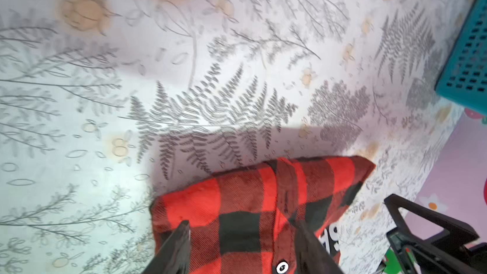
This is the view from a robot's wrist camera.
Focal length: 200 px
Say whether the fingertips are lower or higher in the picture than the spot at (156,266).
higher

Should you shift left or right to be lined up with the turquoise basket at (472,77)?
right

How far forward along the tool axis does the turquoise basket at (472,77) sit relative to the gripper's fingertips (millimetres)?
239 mm

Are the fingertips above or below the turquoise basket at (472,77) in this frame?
below

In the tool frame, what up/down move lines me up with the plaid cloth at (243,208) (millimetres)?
55 mm down

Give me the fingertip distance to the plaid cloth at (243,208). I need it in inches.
3.1 in

